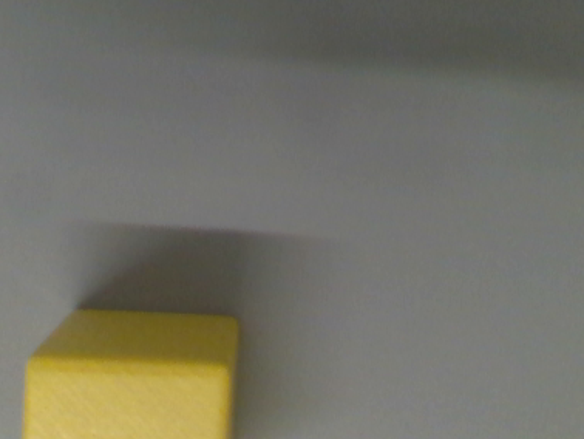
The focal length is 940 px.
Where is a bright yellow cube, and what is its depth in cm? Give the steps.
Location: (129, 393)
Endpoints: (26, 406), (231, 414)
Span in the image = √((231 − 26)² + (414 − 406)²) = 205 px
True span ≈ 4.3 cm
Depth = focal length × true span ÷ span in the image = 940 × 4.3 ÷ 205 = 19.7 cm
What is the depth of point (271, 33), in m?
0.23
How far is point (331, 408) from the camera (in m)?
0.24
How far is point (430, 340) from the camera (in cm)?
23.9
